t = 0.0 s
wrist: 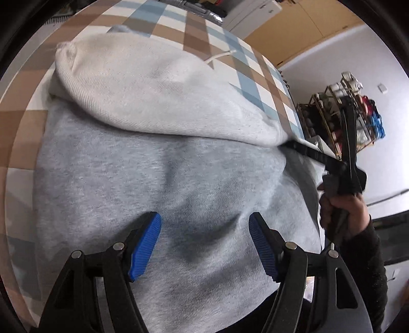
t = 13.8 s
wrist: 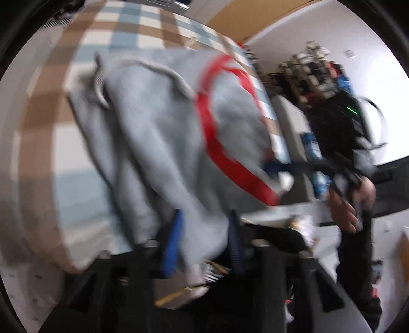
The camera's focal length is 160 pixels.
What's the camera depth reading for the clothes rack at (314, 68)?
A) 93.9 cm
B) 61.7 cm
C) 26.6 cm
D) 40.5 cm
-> A) 93.9 cm
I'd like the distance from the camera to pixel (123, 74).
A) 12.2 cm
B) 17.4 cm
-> A) 12.2 cm
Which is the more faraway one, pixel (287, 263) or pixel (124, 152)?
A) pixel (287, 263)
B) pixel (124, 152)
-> B) pixel (124, 152)
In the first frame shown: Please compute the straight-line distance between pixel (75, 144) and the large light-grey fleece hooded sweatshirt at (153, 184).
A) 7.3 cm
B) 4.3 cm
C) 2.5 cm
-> A) 7.3 cm
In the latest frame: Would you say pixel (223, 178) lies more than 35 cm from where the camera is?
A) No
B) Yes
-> A) No
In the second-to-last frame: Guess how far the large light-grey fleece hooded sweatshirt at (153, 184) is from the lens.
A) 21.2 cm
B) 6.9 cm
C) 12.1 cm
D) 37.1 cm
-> C) 12.1 cm
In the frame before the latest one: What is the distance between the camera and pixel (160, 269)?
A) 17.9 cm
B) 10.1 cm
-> B) 10.1 cm
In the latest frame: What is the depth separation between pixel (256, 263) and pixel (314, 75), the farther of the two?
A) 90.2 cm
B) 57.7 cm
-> A) 90.2 cm
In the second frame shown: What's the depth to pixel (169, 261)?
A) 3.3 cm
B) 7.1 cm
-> B) 7.1 cm
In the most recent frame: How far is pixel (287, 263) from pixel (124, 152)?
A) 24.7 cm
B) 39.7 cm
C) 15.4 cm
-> C) 15.4 cm
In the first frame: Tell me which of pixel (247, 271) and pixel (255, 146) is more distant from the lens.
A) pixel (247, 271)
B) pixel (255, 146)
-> B) pixel (255, 146)
